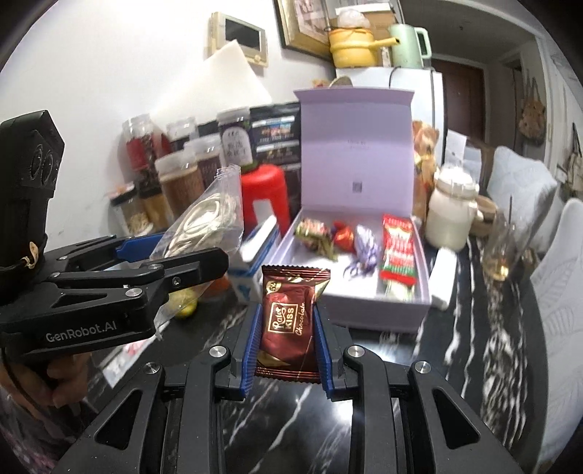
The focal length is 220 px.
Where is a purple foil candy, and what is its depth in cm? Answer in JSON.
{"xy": [365, 244], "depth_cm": 34.7}
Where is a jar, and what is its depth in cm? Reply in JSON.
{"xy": [452, 213], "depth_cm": 30.8}
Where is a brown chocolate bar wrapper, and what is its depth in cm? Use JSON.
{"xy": [292, 290], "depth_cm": 12.5}
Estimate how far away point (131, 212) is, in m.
0.334
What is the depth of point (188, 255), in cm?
11.4
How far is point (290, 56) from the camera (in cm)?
63.8
